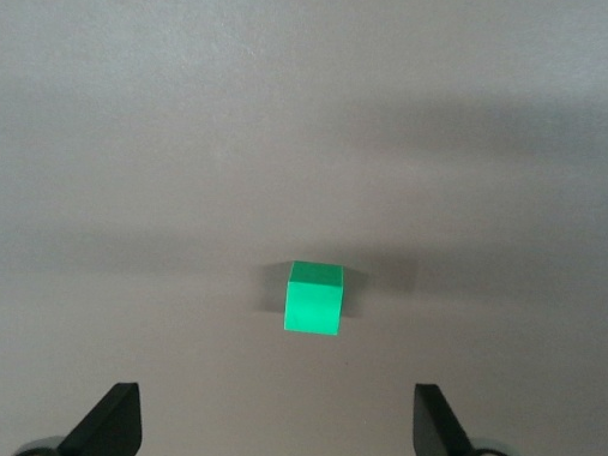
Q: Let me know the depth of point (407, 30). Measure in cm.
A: 25.1 cm
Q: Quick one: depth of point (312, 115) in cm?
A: 26.7 cm
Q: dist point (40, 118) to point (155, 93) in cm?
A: 7.5 cm
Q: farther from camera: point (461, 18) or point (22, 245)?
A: point (22, 245)
